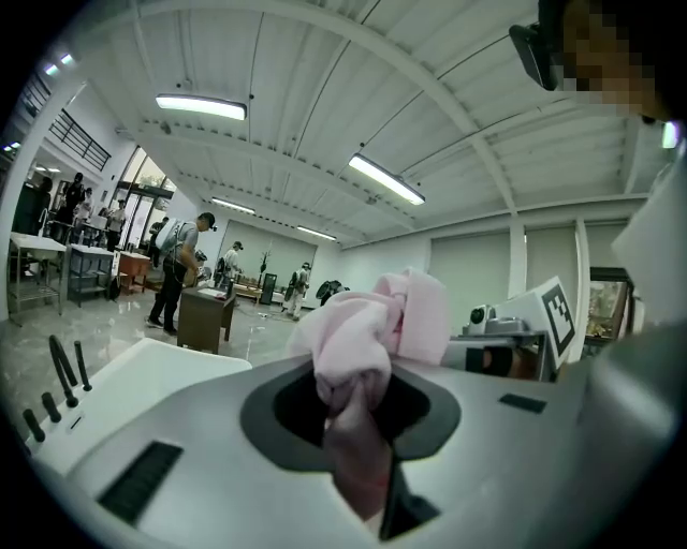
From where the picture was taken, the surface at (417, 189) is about 90.4 inches away.
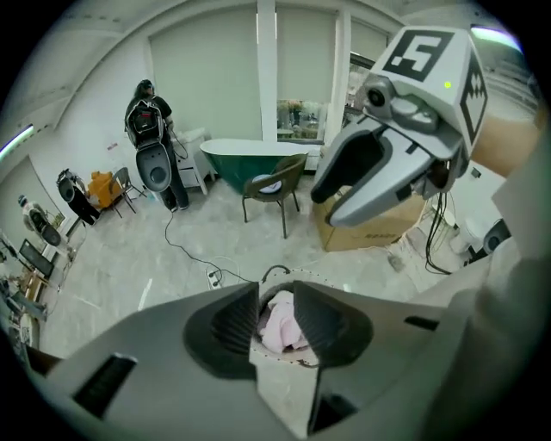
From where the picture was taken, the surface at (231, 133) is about 67.6 inches away.
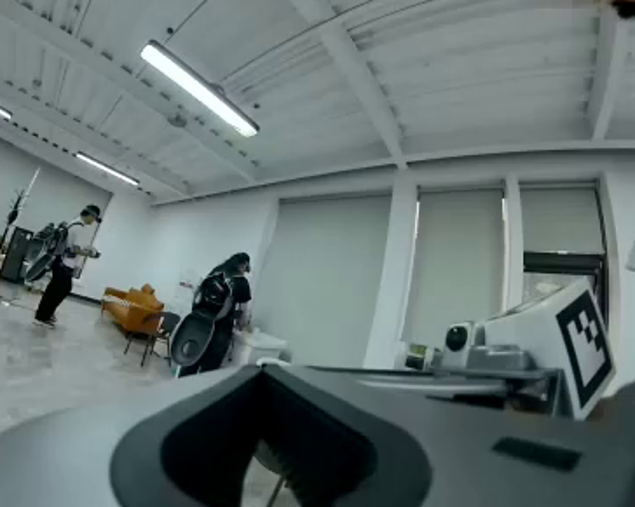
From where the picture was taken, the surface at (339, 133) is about 101.9 inches away.
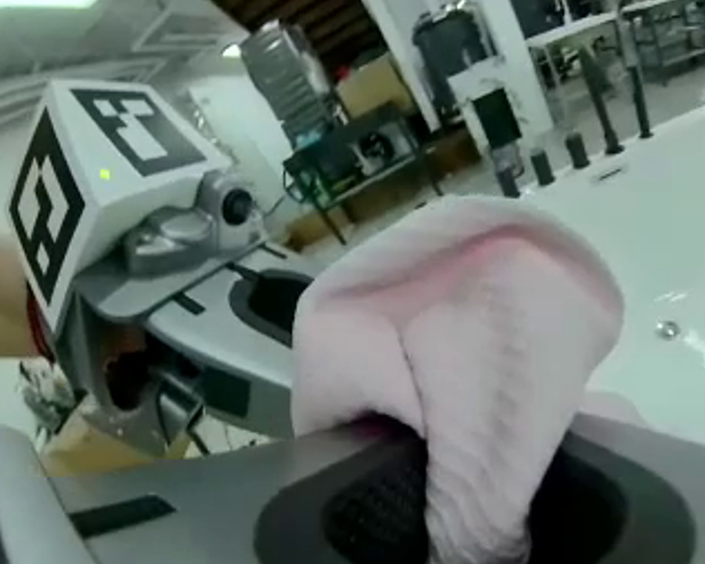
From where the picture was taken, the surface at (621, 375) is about 27.7 inches away.
